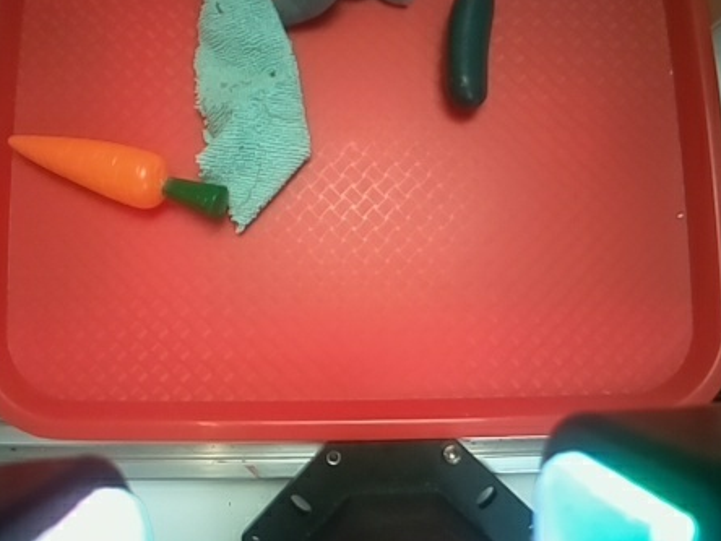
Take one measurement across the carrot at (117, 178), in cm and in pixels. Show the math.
True span ≈ 2.7 cm
Endpoints: (112, 199), (125, 147)
Span in the image = √((125 − 112)² + (199 − 147)²) = 54 px
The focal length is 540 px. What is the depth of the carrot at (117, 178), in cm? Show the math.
Distance from the camera = focal length × true span / span in the image = 540 × 2.7 / 54 = 27.0 cm
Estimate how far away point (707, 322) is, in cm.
28.3
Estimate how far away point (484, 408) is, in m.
0.28
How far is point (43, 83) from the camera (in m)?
0.29
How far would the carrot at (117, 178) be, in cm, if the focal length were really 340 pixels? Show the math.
Distance from the camera = focal length × true span / span in the image = 340 × 2.7 / 54 = 17.0 cm
